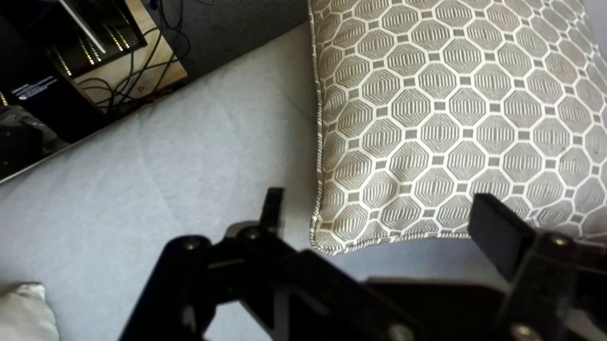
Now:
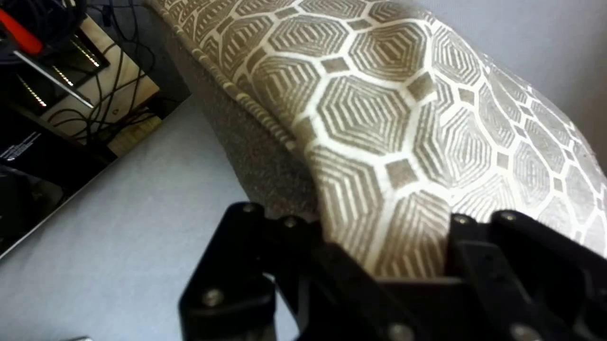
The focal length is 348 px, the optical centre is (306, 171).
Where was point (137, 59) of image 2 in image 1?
[174, 46]
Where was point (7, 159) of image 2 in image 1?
[19, 97]
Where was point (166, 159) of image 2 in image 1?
[167, 125]
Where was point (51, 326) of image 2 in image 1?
[10, 264]
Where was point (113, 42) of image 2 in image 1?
[155, 27]
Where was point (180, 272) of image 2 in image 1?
[152, 238]
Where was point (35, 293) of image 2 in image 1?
[5, 228]
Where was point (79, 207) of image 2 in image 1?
[72, 154]
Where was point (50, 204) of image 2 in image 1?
hidden
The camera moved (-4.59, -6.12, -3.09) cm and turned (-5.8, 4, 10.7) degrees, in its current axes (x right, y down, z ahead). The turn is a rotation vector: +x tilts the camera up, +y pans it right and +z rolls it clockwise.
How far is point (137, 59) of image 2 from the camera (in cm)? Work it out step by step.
In image 1: (174, 46)
Lens distortion: small
Corrected for the turn = (174, 46) rotated by (5.8, -4, -10.7) degrees = (113, 31)
Shift in y = 31 - 59 = -28 px
Pixels from centre = 31 - 171 = -140 px
Depth = (focal length × move down - pixels from centre × move ahead) / shift = (348 × (-6.12) - (-140) × (-3.09)) / (-28) = (-2129.76 - 432.6) / (-28) = -2562.36 / (-28) = 91.5 cm
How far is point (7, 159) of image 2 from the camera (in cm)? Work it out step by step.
In image 1: (19, 97)
Lens distortion: small
Corrected for the turn = (19, 97) rotated by (5.8, -4, -10.7) degrees = (-44, 116)
Shift in x = -44 - 7 = -51 px
Pixels from centre = -44 - 306 = -350 px
Depth = (focal length × move right - pixels from centre × move ahead) / shift = (348 × (-4.59) - (-350) × (-3.09)) / (-51) = (-1597.32 - 1081.5) / (-51) = -2678.82 / (-51) = 52.5 cm
